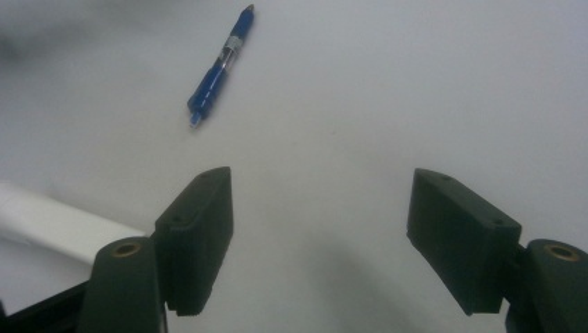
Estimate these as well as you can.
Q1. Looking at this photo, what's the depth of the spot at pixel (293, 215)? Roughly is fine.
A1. roughly 15 centimetres

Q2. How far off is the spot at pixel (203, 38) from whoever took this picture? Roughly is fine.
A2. roughly 25 centimetres

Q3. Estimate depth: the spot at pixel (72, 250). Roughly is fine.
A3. roughly 13 centimetres

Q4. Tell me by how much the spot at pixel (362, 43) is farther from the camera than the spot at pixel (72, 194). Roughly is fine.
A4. roughly 6 centimetres

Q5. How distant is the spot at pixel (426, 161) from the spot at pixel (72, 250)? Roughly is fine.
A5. roughly 18 centimetres

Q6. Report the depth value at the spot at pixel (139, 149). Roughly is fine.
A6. roughly 19 centimetres

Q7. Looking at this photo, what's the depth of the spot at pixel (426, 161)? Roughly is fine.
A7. roughly 17 centimetres

